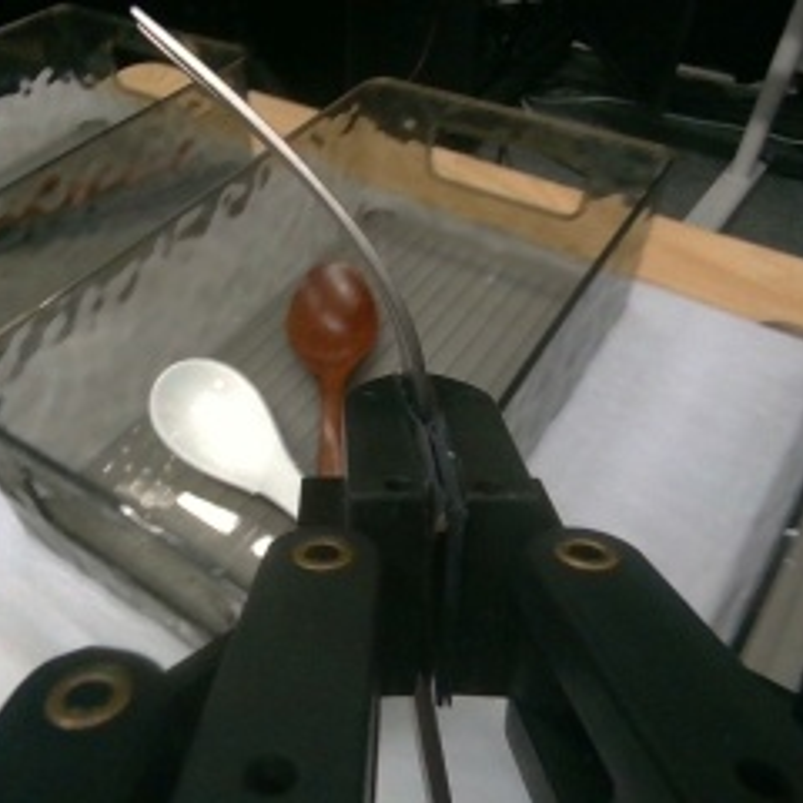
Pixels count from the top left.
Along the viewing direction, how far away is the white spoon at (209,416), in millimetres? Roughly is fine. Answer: 288 mm
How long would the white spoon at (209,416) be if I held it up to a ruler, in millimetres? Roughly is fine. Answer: 60 mm
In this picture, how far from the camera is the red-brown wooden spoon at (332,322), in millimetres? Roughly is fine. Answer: 320 mm
